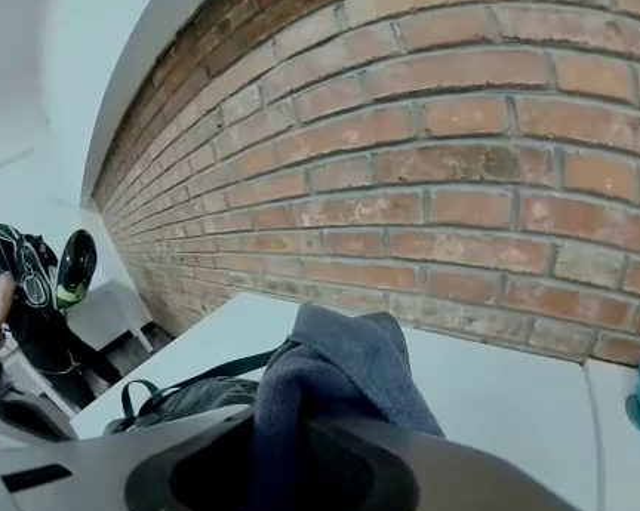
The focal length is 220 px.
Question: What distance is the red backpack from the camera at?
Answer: The camera can't see the red backpack from here.

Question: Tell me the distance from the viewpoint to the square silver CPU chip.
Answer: I can't find the square silver CPU chip in this picture.

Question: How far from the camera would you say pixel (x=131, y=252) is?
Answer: Looks like 1268 mm.

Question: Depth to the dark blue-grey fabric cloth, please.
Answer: Looks like 97 mm.

